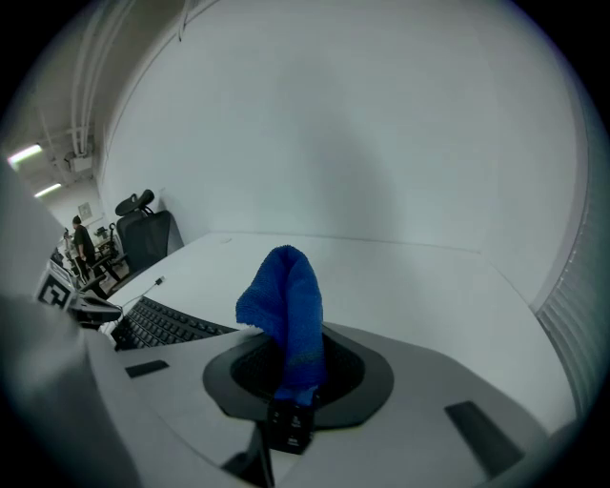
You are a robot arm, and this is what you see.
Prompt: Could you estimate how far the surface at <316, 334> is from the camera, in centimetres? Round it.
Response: Maybe 8 centimetres.

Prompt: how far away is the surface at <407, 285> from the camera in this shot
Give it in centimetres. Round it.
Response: Estimated at 25 centimetres.

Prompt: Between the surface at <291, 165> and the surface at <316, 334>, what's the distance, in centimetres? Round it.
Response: ~46 centimetres

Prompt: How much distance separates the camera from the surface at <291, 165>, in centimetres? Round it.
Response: 41 centimetres from the camera.

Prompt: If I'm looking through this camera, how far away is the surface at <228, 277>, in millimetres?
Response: I'd estimate 327 millimetres.

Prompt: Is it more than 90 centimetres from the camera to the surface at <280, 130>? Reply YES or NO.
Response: NO

